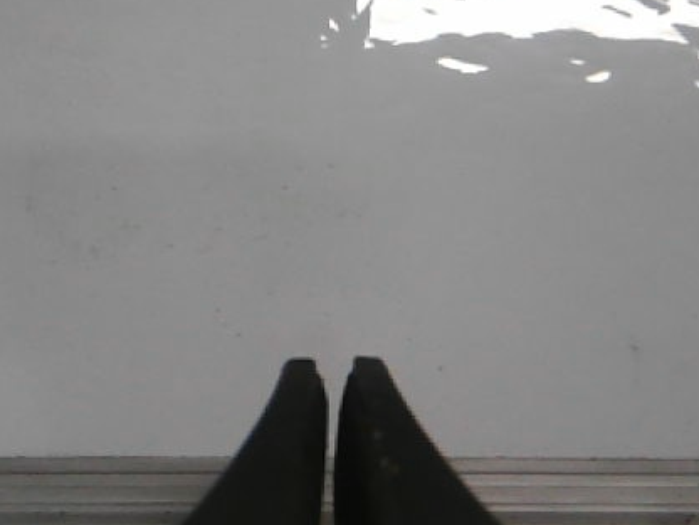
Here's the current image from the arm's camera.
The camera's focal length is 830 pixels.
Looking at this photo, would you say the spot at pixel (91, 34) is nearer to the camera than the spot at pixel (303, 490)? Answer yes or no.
no

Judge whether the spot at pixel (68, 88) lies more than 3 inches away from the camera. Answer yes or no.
yes

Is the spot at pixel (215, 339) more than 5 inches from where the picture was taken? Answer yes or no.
yes

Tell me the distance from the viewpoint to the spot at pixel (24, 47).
approximately 7.1 inches

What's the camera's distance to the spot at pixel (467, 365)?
approximately 7.3 inches

